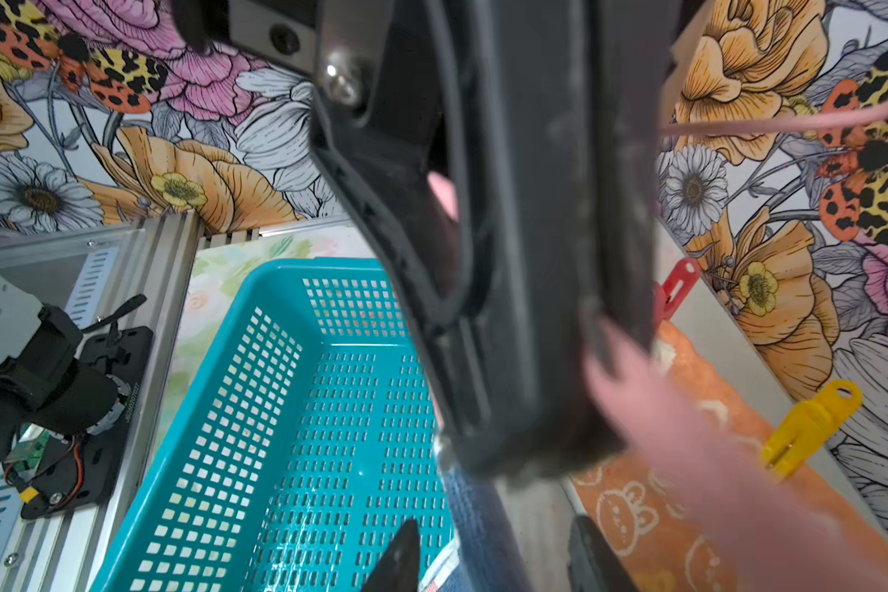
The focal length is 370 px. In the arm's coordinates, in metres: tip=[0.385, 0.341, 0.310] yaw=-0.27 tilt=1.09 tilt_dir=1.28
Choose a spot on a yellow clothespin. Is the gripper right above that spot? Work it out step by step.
Yellow clothespin: pixel (804, 426)
Going straight down, the gripper lands at: (489, 587)
Error right in the picture ~ 0.121 m
Error up in the picture ~ 0.041 m
Picture right, in the arm's axes = (cos(yaw), sin(yaw)) = (cos(-0.27), sin(-0.27)) = (0.964, -0.267)
Picture up, in the arm's axes = (-sin(yaw), cos(yaw)) = (0.267, 0.964)
Move = error right * picture right + error up * picture up = 0.121 * (0.964, -0.267) + 0.041 * (0.267, 0.964) = (0.128, 0.007) m
New position = tip + move = (0.385, 0.341) + (0.128, 0.007) = (0.513, 0.348) m
Length of the move = sqrt(0.128**2 + 0.007**2) = 0.128 m
Lined up (within 0.02 m)? 0.128 >= 0.02, so no
